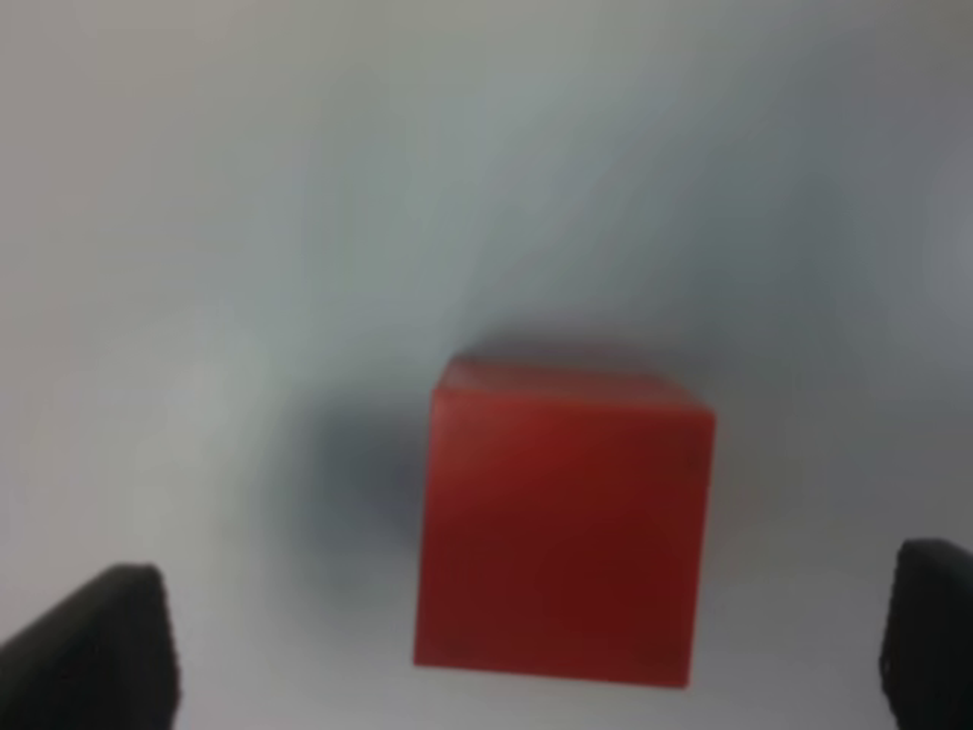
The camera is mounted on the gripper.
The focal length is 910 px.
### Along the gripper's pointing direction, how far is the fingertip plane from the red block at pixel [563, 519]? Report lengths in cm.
The axial distance from the jaws to the red block at pixel [563, 519] is 1.5 centimeters.

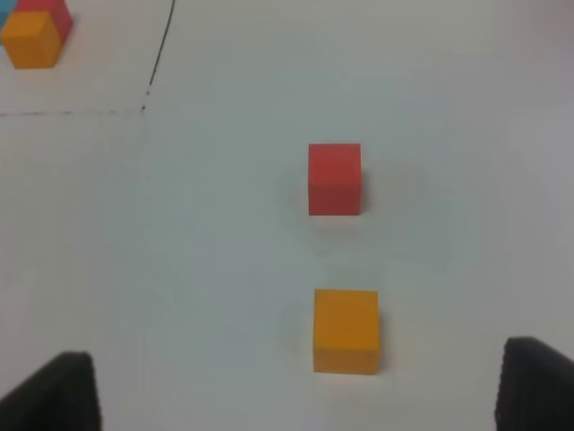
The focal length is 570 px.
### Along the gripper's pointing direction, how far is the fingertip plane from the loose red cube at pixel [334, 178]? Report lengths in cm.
The axial distance from the jaws to the loose red cube at pixel [334, 178] is 30.1 centimeters.

